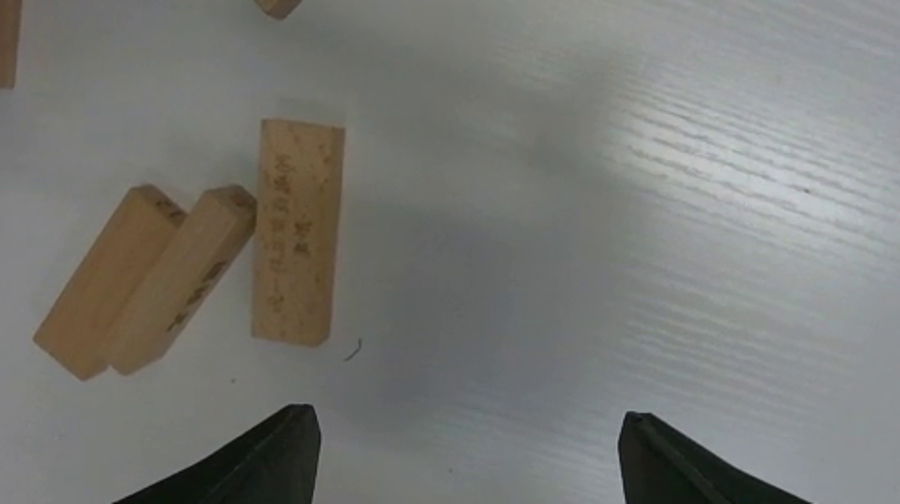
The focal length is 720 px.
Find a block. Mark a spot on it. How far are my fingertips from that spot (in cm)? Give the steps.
Where the fingertips would meet: pixel (462, 433), depth: about 14.9 cm
Block: pixel (303, 155), depth: about 23.2 cm
Ahead = object depth - fingertip depth = 23.2 - 14.9 = 8.3 cm
Right of the fingertips: about -5.3 cm
Down from the fingertips: about -7.8 cm
Total distance = sqrt(ahead^2 + right^2 + down^2) = sqrt(8.3^2 + (-5.3)^2 + (-7.8)^2) = 12.6 cm
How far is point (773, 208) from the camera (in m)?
0.230
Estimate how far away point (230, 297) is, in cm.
26.3
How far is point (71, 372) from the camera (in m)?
0.265
